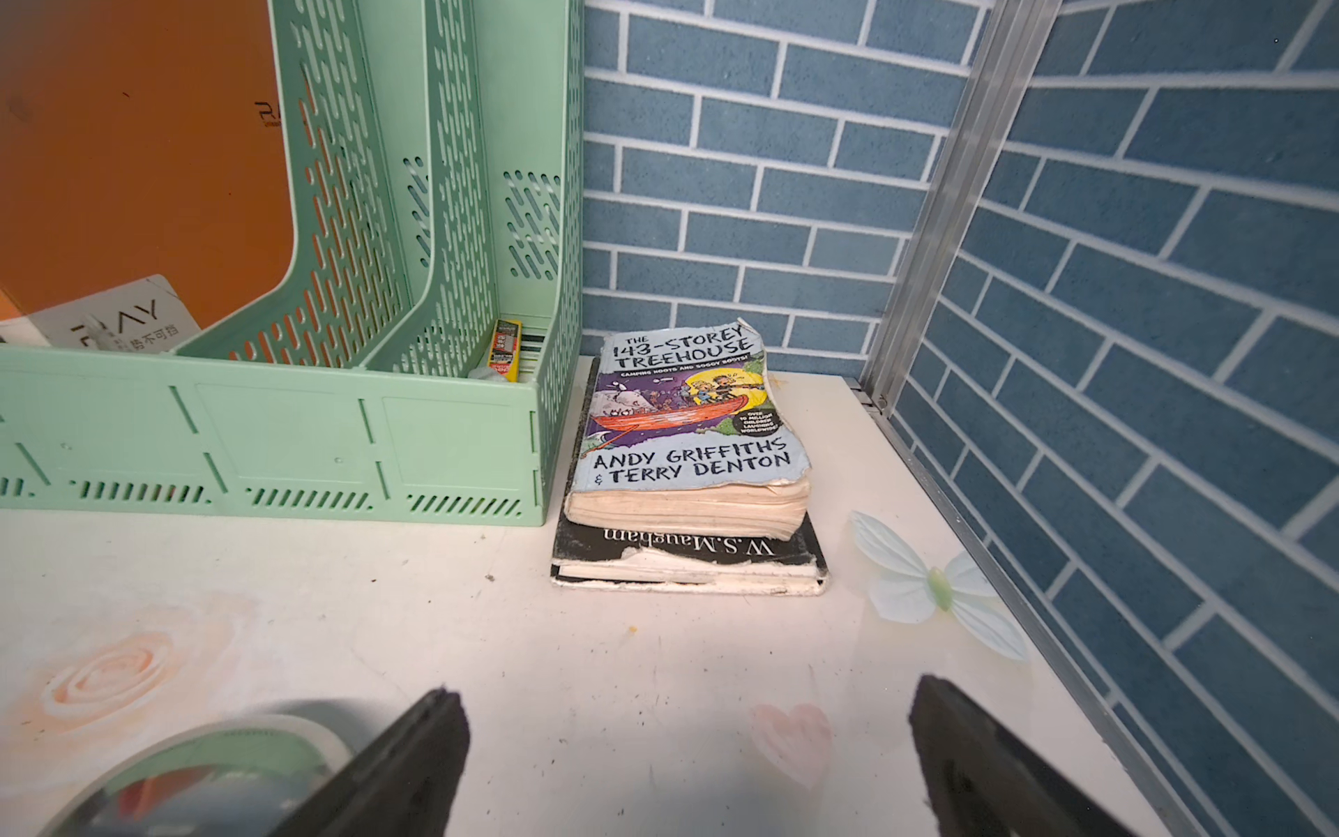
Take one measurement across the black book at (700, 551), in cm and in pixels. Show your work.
True span ≈ 14.7 cm
Opposite edges: (553, 548), (822, 555)
Span in pixels = sqrt((822 - 553)^2 + (555 - 548)^2) = 269 px
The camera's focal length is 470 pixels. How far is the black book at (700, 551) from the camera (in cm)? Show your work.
Distance from the camera = focal length * true span / span in pixels = 470 * 14.7 / 269 = 25.7 cm
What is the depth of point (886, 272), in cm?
45.6
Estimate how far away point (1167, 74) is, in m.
0.284
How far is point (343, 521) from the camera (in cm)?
27.4
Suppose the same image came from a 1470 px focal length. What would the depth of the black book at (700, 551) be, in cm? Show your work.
Distance from the camera = focal length * true span / span in pixels = 1470 * 14.7 / 269 = 80.3 cm
